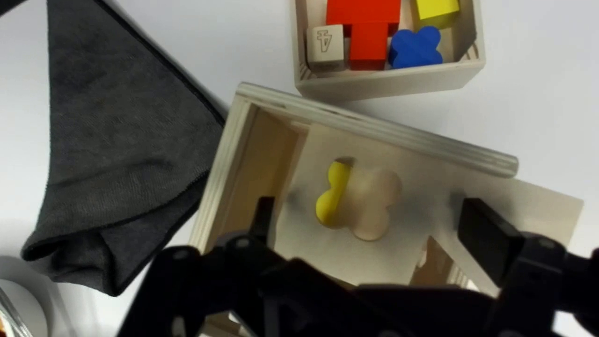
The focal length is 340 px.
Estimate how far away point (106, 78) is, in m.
0.343
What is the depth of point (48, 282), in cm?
35.5
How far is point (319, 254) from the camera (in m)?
0.175
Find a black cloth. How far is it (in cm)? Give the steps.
Position in the image: (136, 123)
Opposite edges: (111, 295), (138, 34)
Apparent size = √((138 - 111)² + (295 - 34)²) = 262 px
True size ≈ 25.5 cm
Depth = focal length · true size / apparent size = 340 · 25.5 / 262 = 33.1 cm
